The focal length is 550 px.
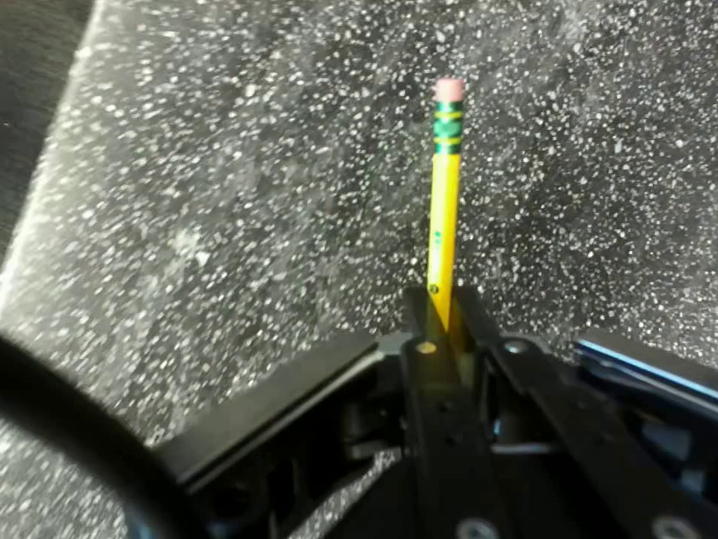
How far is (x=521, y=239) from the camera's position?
267 mm

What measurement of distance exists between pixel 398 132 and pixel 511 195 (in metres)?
0.06

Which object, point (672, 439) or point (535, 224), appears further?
point (535, 224)

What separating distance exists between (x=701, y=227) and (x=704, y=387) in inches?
8.70

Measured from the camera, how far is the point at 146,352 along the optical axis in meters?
0.23

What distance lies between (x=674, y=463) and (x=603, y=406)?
0.03 meters

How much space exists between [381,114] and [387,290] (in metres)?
0.08

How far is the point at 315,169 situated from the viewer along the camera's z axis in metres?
0.23

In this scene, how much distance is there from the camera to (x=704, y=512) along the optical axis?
74mm

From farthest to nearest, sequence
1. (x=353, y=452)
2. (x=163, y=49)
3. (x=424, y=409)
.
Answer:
(x=163, y=49)
(x=353, y=452)
(x=424, y=409)

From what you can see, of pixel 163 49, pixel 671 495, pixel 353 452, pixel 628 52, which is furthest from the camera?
pixel 628 52

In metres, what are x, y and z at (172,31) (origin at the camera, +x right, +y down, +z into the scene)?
(-0.072, -0.092, 0.211)

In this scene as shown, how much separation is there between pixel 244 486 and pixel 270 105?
173mm

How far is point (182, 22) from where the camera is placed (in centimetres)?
21.2

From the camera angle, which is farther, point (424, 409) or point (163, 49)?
point (163, 49)

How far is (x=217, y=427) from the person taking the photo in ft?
0.33

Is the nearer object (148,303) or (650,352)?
(650,352)

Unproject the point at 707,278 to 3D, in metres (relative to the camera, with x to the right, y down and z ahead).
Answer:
(0.190, 0.005, 0.303)

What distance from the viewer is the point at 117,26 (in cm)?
20.5

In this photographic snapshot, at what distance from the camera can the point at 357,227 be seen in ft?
0.80

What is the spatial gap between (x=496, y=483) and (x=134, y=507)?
0.172ft

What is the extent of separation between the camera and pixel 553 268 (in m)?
0.28

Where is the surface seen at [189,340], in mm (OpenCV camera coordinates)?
(-72, 30, 232)
